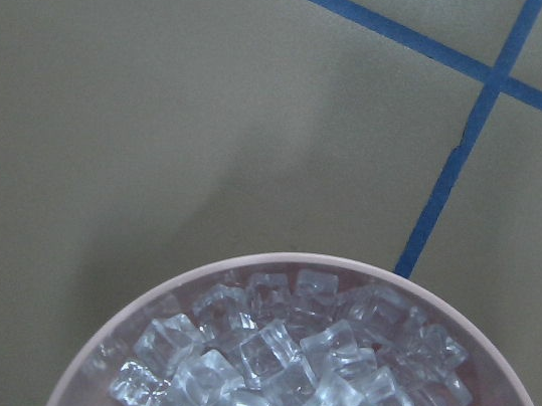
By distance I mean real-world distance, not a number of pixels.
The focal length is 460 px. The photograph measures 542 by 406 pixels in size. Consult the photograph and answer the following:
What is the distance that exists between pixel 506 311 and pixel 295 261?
16.1cm

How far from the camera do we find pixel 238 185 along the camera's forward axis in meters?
0.27

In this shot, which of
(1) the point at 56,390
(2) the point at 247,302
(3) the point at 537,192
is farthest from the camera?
(3) the point at 537,192

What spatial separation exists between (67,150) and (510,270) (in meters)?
0.27

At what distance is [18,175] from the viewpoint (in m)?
0.27

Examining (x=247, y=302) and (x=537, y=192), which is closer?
(x=247, y=302)

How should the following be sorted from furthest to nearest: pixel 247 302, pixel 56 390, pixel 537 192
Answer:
pixel 537 192 → pixel 247 302 → pixel 56 390

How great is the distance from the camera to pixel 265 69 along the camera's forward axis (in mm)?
269

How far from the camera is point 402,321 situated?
0.671 feet

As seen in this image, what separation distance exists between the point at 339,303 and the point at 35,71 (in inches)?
8.58

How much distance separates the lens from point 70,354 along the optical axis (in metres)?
0.28

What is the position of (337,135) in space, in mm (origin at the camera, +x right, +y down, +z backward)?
(38, -39, -268)

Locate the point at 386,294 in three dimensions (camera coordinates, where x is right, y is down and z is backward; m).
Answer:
(0.049, 0.039, -0.199)

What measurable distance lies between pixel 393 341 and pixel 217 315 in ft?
0.27

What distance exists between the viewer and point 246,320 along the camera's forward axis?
226mm

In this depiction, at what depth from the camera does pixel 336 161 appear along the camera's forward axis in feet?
0.88

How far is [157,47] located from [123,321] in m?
0.16

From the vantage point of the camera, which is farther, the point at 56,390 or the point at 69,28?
the point at 69,28

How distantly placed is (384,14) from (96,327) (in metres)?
0.25

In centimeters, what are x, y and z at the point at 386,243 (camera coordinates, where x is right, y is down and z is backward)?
(6.7, 2.4, -26.8)

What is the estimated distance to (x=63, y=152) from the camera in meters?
0.27

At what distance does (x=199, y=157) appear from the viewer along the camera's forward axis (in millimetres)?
271
